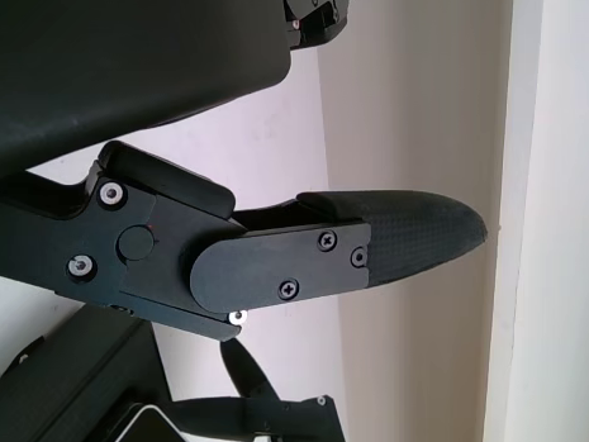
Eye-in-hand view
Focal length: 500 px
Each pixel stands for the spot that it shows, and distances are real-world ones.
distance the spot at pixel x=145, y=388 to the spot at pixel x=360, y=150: 11.5 inches
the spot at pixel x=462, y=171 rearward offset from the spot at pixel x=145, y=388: 9.0 inches
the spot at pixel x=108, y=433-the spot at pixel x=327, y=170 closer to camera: the spot at pixel x=108, y=433
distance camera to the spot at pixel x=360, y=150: 16.2 inches
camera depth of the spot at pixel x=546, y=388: 18.8 inches
